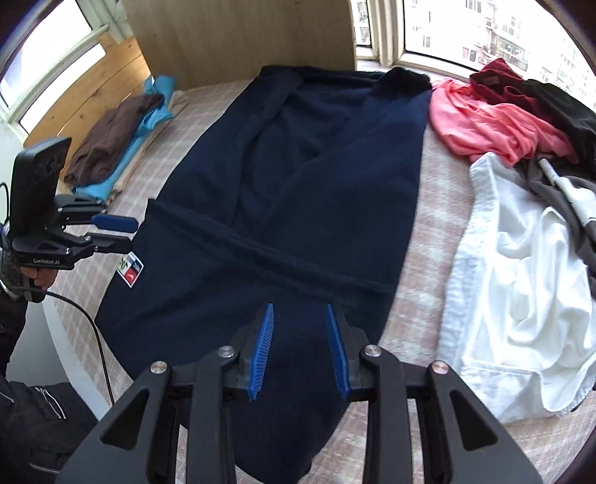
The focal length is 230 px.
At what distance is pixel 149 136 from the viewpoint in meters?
0.33

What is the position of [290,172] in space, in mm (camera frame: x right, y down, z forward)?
(-6, -72, 210)

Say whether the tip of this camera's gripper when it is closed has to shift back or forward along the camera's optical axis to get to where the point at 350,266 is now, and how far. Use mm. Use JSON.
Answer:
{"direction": "forward", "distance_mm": 35}

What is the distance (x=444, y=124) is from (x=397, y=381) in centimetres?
29.6

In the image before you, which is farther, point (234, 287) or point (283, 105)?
point (283, 105)

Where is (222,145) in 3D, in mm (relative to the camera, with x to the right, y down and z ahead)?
(-87, -121, 239)

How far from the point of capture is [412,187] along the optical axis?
0.18 meters

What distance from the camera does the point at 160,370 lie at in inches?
2.46

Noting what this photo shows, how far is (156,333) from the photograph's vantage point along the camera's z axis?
0.560 feet

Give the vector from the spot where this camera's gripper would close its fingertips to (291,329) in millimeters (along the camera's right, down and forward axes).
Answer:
(-6, 20, 26)

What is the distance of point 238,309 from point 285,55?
1.426 feet

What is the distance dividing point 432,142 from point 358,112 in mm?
100

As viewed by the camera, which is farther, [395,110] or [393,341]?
[395,110]

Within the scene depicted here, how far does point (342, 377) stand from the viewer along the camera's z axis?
0.07 m

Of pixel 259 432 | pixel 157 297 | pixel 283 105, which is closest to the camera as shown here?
pixel 259 432

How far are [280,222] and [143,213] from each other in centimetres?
21.1

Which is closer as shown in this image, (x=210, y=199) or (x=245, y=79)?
(x=210, y=199)

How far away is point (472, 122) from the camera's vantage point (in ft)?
0.63

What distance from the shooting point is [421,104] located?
0.745 ft

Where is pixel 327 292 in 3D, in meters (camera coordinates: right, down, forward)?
(0.022, 0.031, 0.162)

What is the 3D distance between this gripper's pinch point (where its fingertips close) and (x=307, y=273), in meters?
0.04

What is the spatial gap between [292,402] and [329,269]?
0.10m

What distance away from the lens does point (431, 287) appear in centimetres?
16.8

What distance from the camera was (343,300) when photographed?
16.0cm

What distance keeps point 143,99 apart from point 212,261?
0.41 metres

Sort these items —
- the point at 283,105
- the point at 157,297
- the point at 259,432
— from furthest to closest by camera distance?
the point at 283,105 > the point at 157,297 > the point at 259,432

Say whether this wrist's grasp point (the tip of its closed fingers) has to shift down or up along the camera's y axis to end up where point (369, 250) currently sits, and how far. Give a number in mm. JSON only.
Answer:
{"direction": "up", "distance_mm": 35}
